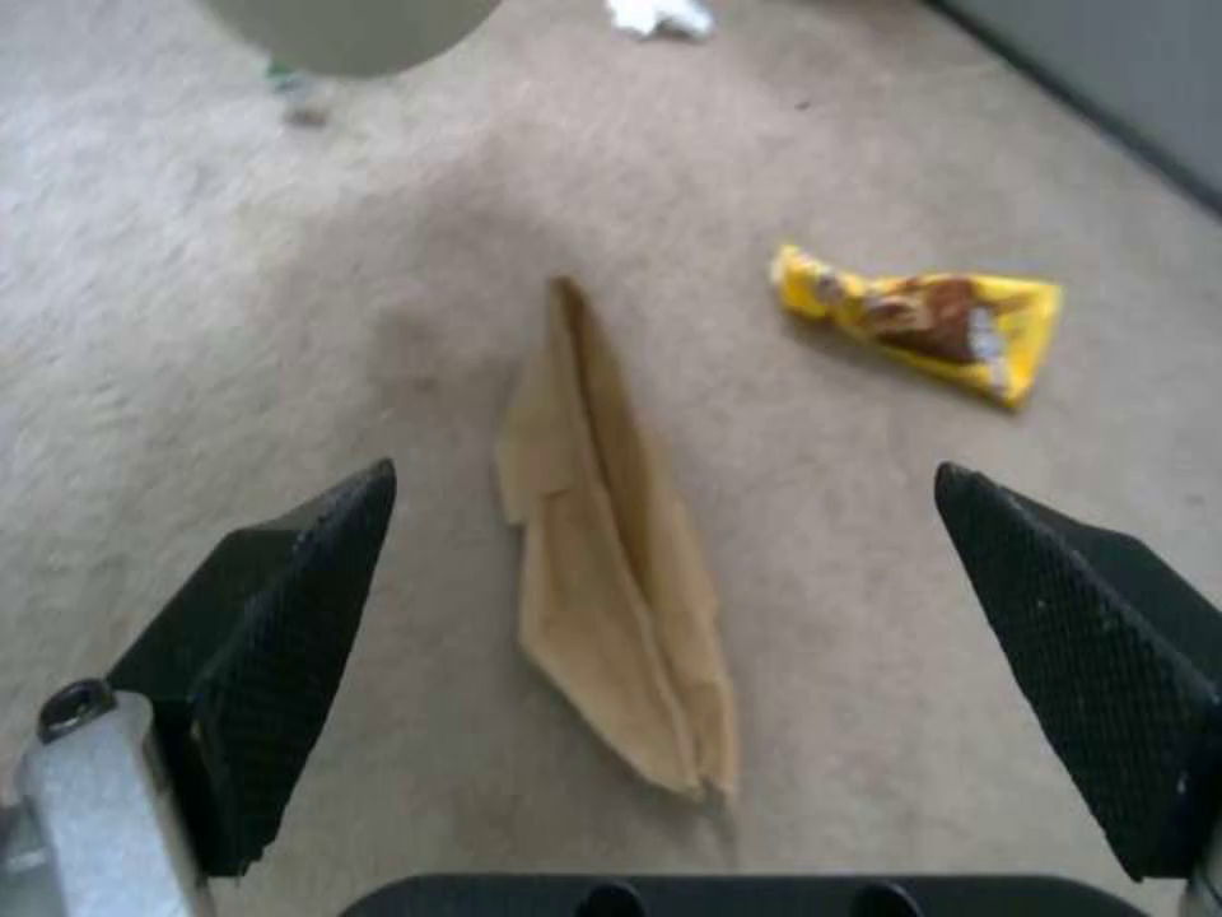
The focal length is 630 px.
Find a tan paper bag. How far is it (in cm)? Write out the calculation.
Location: (616, 562)
Endpoints: (521, 562), (695, 531)
Span in pixels = sqrt((695 - 521)**2 + (562 - 531)**2) = 177 px
Real span ~ 8.6 cm
Depth = focal length * real span / span in pixels = 630 * 8.6 / 177 = 30.6 cm
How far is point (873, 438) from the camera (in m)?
0.395
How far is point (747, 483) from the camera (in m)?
0.353
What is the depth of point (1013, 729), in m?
0.301
